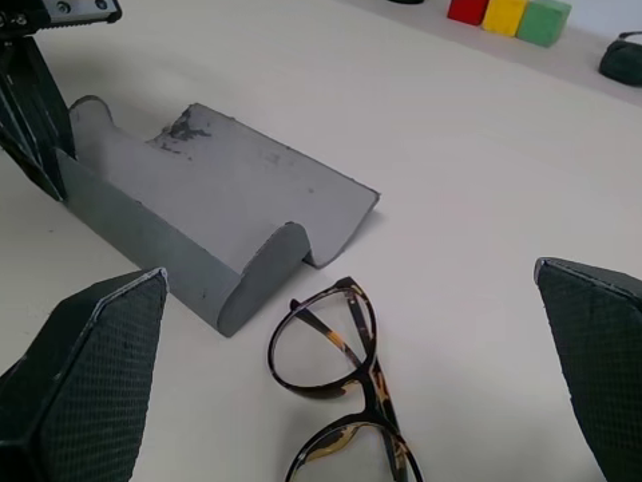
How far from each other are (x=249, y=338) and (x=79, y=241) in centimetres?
10.1

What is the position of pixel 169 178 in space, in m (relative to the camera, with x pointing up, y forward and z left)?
(0.036, 0.304, 0.087)

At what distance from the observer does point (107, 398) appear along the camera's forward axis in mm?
72

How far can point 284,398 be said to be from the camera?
206 millimetres

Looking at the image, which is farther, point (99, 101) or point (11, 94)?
point (99, 101)

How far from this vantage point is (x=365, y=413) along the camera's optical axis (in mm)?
204

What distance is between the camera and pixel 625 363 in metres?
0.076

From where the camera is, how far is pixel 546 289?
100 millimetres

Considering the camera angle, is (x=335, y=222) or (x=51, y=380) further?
(x=335, y=222)

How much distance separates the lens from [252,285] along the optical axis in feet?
0.716

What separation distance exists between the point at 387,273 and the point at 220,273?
95 millimetres

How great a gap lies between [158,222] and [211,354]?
0.059 metres

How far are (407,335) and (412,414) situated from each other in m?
0.041

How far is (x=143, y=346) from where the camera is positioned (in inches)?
3.46

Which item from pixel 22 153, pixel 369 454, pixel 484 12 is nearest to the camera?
pixel 369 454

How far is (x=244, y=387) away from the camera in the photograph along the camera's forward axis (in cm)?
20.6

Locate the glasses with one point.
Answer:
(344,455)

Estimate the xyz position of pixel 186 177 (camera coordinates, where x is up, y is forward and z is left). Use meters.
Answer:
(0.037, 0.307, 0.078)
